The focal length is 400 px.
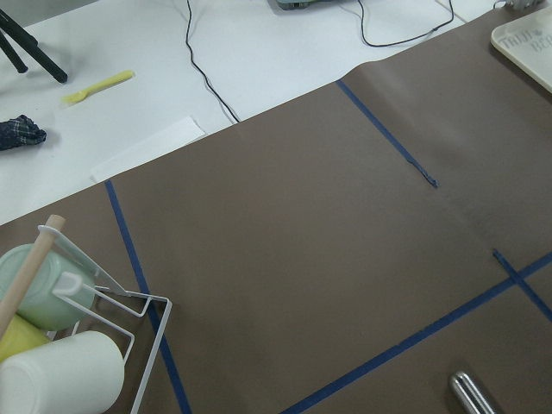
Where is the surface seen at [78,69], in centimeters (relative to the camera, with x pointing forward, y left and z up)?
(94.1, 46.6, 32.9)

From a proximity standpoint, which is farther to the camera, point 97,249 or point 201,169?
point 201,169

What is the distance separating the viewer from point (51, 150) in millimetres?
811

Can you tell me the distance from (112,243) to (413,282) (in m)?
0.395

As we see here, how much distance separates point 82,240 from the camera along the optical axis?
0.551m

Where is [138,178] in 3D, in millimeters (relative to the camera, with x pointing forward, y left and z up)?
(600, 206, 45)

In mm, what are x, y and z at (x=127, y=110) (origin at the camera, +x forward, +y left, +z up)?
(856, 318, 210)

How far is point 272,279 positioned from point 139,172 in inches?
10.65

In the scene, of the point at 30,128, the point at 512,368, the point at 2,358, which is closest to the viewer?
the point at 2,358

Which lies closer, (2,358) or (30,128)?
(2,358)

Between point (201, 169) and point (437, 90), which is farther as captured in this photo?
point (437, 90)

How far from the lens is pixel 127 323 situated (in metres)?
0.484

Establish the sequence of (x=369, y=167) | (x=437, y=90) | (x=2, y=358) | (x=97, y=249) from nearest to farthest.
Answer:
(x=2, y=358) → (x=97, y=249) → (x=369, y=167) → (x=437, y=90)

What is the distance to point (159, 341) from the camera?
1.540ft

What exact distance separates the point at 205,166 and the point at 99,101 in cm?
43.0

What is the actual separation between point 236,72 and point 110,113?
285mm

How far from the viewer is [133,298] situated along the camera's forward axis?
19.68 inches

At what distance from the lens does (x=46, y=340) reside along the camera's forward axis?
14.95 inches

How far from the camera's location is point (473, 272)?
1.603 feet

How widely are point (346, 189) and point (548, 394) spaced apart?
325 mm

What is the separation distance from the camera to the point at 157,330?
0.477 m

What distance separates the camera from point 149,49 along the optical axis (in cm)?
96.0

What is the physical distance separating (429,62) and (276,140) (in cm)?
30.7
